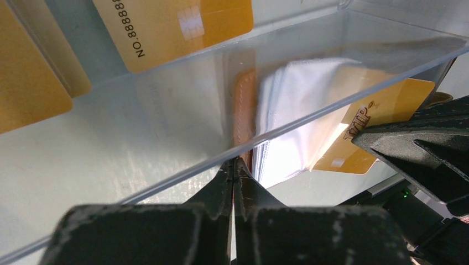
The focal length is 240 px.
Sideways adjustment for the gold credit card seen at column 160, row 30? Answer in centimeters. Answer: Left: 2.5 cm.
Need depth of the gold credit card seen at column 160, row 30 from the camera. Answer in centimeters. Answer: About 8.3 cm.
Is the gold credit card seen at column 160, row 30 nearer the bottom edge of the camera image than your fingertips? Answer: No.
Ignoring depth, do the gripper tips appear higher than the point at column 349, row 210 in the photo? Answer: Yes.
